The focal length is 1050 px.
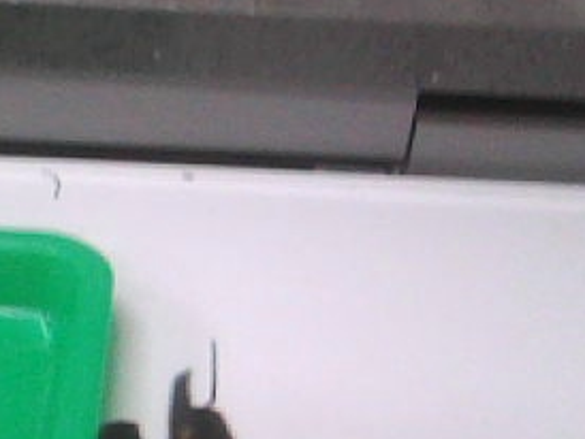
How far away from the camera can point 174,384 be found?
0.414m

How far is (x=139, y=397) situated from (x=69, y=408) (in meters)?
0.050

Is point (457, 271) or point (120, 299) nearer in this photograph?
point (120, 299)

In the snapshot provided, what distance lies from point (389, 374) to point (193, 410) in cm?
8.5

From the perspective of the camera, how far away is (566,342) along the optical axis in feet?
1.530

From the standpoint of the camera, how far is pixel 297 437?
1.310 feet

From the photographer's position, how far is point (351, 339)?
452 mm

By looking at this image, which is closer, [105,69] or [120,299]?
[120,299]

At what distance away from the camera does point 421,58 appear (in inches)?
20.87

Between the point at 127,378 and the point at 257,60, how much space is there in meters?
0.186

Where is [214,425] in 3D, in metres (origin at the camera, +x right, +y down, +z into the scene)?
(-0.008, 0.021, 0.108)

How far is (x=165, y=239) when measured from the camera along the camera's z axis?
1.640ft

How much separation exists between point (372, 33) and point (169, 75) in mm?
101

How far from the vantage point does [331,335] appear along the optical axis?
0.453 m

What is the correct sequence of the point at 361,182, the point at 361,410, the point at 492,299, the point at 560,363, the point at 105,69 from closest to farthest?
the point at 361,410, the point at 560,363, the point at 492,299, the point at 105,69, the point at 361,182

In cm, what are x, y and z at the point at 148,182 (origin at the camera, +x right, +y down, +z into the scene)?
(-7.5, -2.0, 54.3)

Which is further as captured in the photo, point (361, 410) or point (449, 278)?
point (449, 278)

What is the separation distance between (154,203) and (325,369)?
0.464 ft

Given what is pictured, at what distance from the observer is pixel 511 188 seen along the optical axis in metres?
0.573

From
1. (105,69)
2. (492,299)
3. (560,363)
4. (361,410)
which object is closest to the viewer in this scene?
(361,410)

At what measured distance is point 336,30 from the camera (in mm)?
519

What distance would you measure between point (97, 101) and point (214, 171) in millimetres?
73

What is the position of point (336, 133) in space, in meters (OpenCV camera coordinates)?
(0.023, -0.046, 0.566)
